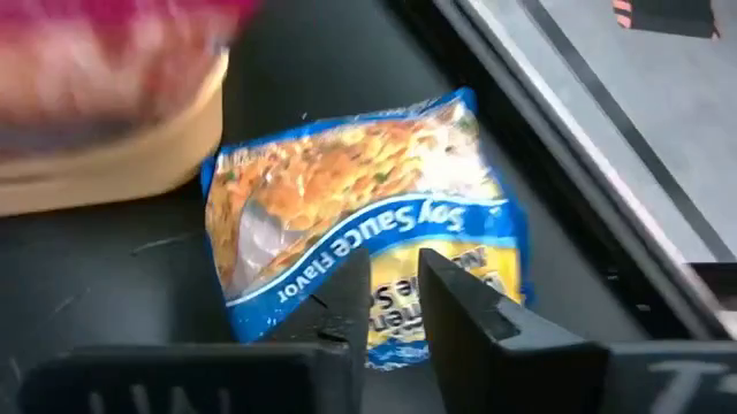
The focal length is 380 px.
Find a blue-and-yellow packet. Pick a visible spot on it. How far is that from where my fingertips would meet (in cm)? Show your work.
Where the fingertips would meet: at (403, 270), depth ≈ 10.9 cm
Blue-and-yellow packet: at (374, 182), depth ≈ 15.1 cm
Forward = object depth - fingertip depth = 15.1 - 10.9 = 4.2 cm
Right of the fingertips ≈ -0.7 cm
Down from the fingertips ≈ -2.8 cm
Straight-line distance = sqrt(forward^2 + right^2 + down^2) = sqrt(4.2^2 + (-0.7)^2 + (-2.8)^2) = 5.1 cm
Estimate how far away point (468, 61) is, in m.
0.203
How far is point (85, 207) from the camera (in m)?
0.158
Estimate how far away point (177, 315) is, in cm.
15.8
